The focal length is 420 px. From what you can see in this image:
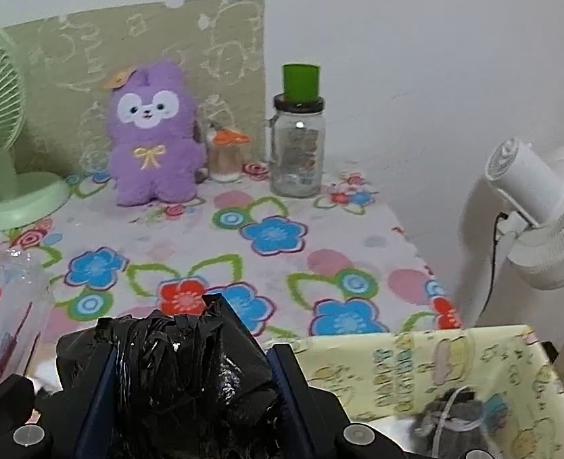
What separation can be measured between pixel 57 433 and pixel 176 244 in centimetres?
43.2

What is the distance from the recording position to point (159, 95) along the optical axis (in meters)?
0.57

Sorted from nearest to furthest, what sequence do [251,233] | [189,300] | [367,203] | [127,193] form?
[189,300] < [251,233] < [127,193] < [367,203]

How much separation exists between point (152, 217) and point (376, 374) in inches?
15.41

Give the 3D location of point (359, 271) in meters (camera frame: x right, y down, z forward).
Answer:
(0.088, 0.046, 0.464)

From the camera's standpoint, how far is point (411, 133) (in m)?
0.74

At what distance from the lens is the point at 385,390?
259 mm

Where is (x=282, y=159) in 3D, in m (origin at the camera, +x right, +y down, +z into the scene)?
(0.002, -0.097, 0.579)

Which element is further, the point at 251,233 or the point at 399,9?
the point at 399,9

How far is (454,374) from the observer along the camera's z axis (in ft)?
0.85

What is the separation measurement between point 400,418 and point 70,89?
0.65 meters

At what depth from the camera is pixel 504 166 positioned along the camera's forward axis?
0.64m

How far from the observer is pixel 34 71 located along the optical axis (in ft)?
1.86

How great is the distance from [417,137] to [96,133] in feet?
1.89

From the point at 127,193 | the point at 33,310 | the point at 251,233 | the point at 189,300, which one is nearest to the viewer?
the point at 33,310

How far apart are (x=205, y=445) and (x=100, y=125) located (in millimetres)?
654

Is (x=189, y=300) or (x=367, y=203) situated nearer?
(x=189, y=300)

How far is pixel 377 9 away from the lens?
617 millimetres

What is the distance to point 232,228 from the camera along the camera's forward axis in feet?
1.74

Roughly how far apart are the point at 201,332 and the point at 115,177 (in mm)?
508

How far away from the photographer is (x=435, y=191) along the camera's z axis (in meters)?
0.81

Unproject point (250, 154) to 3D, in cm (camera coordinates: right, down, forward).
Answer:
(-5.2, -13.0, 71.2)

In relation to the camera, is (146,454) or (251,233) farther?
(251,233)
